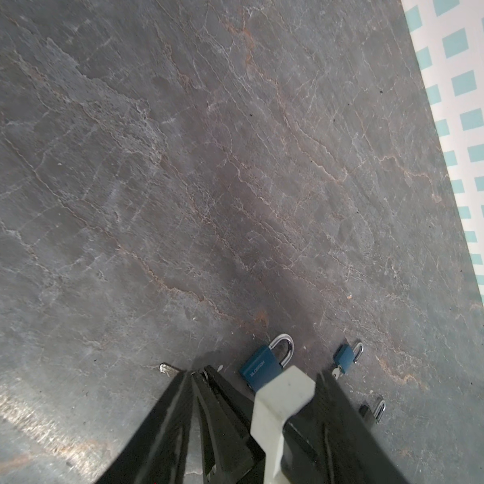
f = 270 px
Prompt: To slide the small blue padlock at (263, 367) until it touches the smaller blue padlock at (347, 355), which way, right or left, must the small blue padlock at (263, 367) be pushed as seen in the image?
A) left B) right
Response: B) right

Prompt: In a per-half count of items, which half's total, left or right, does the smaller blue padlock at (347, 355) add to?
A) right B) left
Response: A) right

